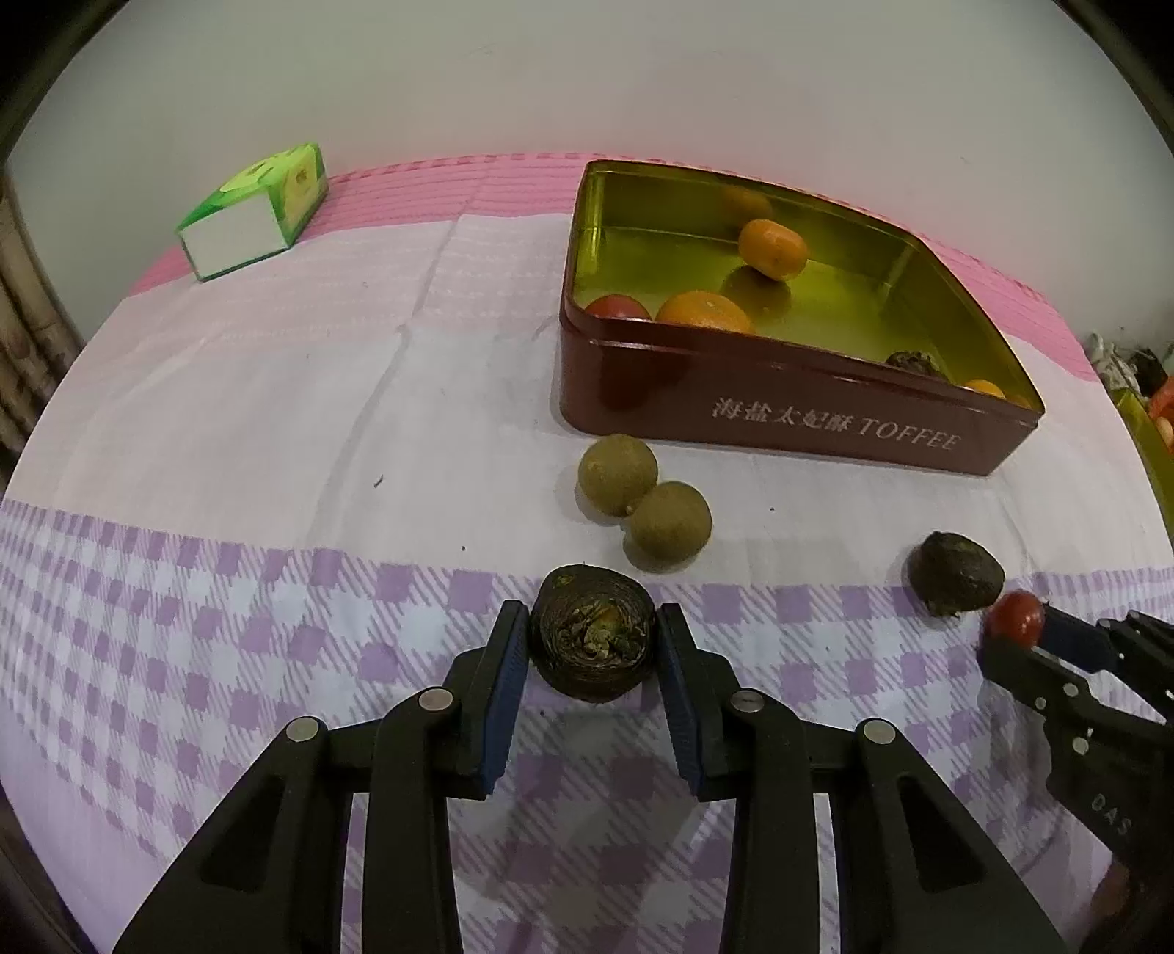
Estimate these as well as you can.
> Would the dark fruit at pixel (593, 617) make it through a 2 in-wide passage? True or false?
True
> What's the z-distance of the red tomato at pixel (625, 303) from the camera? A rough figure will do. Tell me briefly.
About 6 in.
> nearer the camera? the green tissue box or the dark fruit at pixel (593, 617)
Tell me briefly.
Going with the dark fruit.
